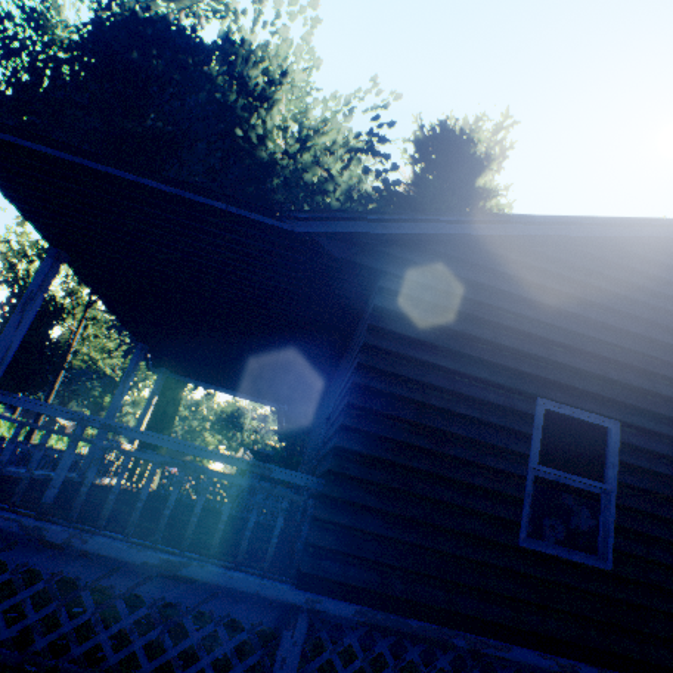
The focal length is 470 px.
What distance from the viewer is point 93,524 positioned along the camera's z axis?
5.58 metres

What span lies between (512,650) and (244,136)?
83.4 feet

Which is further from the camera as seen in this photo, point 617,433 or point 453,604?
point 617,433

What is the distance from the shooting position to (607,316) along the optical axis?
18.7ft

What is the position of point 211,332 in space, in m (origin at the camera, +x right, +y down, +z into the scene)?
(-2.52, -0.08, 9.86)

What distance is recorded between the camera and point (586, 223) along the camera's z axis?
538 centimetres

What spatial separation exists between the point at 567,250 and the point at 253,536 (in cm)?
740

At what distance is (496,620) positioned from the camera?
448cm

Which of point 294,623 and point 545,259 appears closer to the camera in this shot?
point 294,623

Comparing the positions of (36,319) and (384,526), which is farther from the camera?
(36,319)

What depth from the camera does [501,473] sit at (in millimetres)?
4935

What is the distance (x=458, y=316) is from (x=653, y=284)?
2.79 meters

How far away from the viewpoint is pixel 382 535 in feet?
15.2

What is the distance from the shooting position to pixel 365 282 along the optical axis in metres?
5.89

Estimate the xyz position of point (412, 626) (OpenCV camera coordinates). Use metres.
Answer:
(0.71, 2.66, 4.30)

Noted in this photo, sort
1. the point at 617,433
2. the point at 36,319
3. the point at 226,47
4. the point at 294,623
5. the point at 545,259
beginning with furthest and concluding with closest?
the point at 226,47 > the point at 36,319 > the point at 545,259 > the point at 617,433 > the point at 294,623

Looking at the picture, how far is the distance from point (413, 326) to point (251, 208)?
218cm

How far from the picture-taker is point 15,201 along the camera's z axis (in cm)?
658

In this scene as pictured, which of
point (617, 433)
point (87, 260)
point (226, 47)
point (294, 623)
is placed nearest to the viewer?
point (294, 623)

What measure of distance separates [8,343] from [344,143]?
14.9 metres

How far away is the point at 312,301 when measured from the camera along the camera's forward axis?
6923 millimetres

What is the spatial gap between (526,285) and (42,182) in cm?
596

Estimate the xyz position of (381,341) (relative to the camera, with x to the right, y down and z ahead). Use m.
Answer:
(0.52, 0.05, 5.25)
